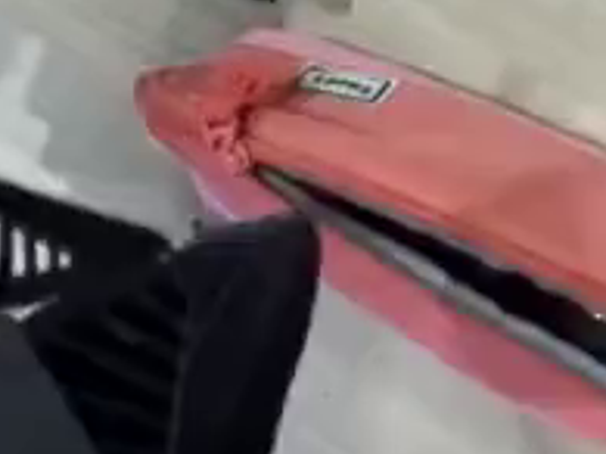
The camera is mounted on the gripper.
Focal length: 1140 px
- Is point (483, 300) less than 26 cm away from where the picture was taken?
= no
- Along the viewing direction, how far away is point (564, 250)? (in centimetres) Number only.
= 35.0
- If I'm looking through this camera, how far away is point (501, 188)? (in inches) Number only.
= 14.5
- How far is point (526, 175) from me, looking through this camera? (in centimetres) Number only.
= 37.7
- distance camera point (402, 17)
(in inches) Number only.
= 17.5
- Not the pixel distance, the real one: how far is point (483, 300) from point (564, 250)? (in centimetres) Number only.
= 3.1
